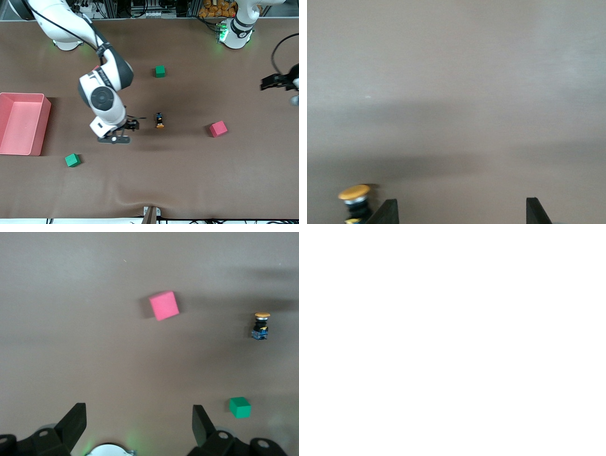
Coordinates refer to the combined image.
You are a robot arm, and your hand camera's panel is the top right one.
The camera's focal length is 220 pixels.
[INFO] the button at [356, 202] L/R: left
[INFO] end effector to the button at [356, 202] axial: 14.5 cm
